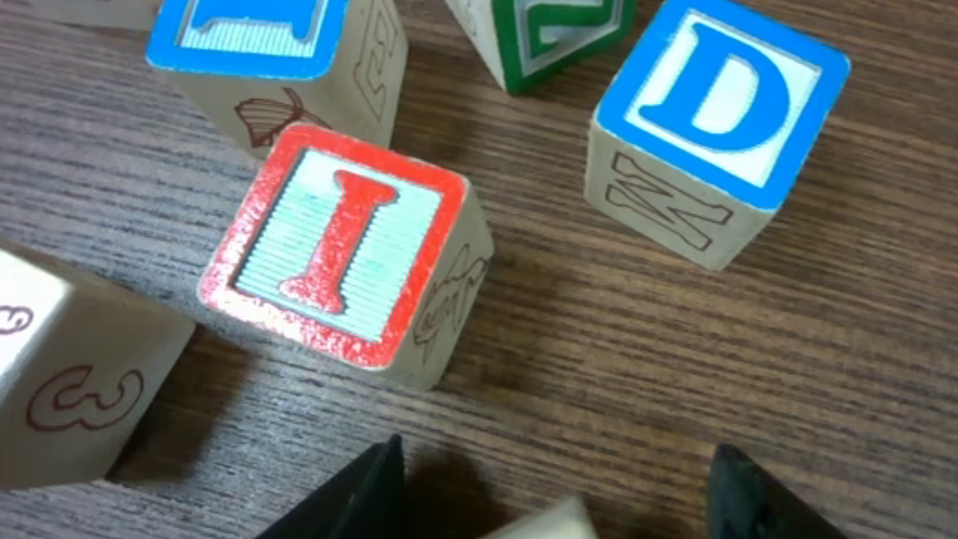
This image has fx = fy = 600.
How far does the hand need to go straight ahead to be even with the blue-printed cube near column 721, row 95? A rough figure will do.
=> 2 cm.
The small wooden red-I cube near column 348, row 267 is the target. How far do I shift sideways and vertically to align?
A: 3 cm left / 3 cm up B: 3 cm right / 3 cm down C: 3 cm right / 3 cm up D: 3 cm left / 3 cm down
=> A
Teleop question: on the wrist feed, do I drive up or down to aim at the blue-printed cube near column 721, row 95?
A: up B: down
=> A
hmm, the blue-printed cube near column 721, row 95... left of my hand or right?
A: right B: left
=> A
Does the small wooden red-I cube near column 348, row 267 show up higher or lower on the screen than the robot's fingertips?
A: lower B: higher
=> B
